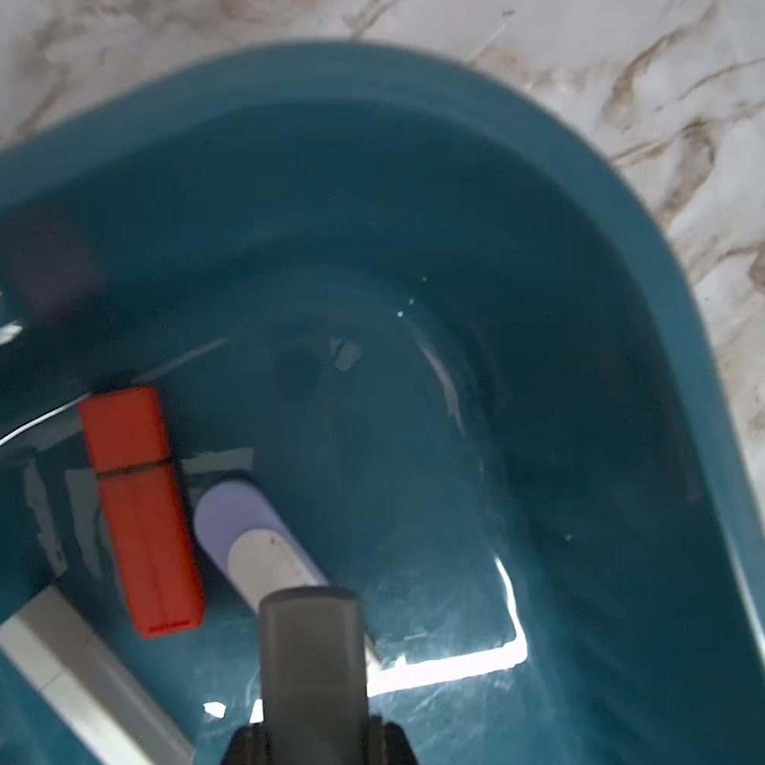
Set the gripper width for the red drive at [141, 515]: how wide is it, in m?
0.017m
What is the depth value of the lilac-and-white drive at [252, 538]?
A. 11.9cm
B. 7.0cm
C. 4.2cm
A
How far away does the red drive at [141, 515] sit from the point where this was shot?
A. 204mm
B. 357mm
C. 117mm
C
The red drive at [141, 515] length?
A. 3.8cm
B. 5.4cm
B
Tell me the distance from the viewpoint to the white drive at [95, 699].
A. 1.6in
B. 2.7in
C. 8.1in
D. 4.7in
D
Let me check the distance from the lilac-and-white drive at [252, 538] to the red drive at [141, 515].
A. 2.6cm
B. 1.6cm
A
